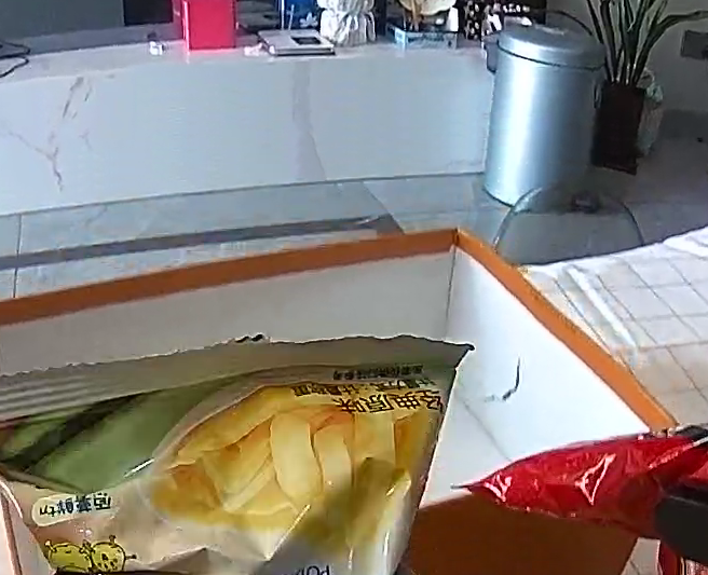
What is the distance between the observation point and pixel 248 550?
108 mm

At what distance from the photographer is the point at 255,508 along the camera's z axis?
0.360 ft

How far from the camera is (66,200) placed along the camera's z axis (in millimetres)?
1657

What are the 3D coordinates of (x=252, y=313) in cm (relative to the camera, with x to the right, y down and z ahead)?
(-5.8, 1.4, 45.4)

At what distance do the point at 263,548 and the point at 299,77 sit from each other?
1.680 metres

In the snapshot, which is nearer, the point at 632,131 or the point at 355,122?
the point at 355,122

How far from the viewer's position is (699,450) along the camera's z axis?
0.166 metres

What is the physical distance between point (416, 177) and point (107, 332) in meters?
1.537

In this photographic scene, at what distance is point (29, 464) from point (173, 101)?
5.321ft

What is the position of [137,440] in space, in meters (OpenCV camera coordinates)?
(-0.031, 0.022, 0.110)

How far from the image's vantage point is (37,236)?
154.8cm

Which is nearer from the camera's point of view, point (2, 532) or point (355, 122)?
point (2, 532)

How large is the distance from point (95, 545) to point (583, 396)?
334mm

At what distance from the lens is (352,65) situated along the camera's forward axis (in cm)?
173.6

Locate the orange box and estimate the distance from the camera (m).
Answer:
[520,549], 0.321 m

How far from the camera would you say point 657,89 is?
214.5 centimetres

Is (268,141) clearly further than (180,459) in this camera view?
Yes

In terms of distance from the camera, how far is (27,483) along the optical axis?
10.7 centimetres
